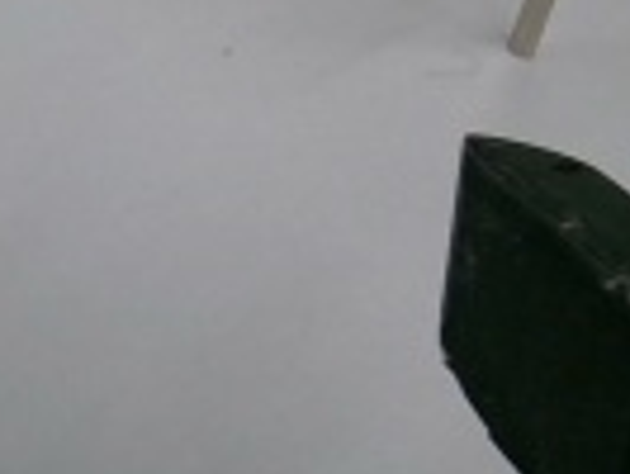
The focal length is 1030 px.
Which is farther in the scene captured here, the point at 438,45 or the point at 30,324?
the point at 438,45

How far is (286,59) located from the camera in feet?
0.710

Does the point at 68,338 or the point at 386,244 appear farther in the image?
the point at 386,244

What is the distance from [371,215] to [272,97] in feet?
0.108

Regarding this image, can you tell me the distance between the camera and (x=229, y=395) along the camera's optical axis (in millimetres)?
163

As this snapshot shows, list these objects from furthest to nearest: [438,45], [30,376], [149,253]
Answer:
[438,45]
[149,253]
[30,376]

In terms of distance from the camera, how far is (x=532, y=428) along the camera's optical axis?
0.302ft

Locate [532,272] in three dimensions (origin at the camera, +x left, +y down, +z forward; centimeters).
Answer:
(-1.7, 0.3, 9.0)

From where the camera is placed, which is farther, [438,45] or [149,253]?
[438,45]

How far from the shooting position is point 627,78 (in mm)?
245

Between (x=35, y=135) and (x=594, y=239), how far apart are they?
0.124 meters

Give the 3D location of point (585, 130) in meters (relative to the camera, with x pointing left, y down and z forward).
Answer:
(-0.055, -0.023, 0.230)

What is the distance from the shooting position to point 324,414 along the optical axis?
6.57 inches

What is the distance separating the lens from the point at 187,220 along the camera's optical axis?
0.599 ft

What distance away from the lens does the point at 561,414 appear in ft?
0.287

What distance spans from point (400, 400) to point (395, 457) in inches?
0.41

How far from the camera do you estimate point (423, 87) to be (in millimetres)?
224

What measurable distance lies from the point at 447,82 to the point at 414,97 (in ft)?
0.033

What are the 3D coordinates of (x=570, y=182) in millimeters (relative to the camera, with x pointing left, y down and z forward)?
(-22, -5, 95)

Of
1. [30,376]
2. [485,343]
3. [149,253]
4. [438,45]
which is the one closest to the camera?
[485,343]

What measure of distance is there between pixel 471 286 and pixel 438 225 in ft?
0.329

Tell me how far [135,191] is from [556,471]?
111 millimetres

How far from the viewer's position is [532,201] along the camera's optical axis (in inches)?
3.57
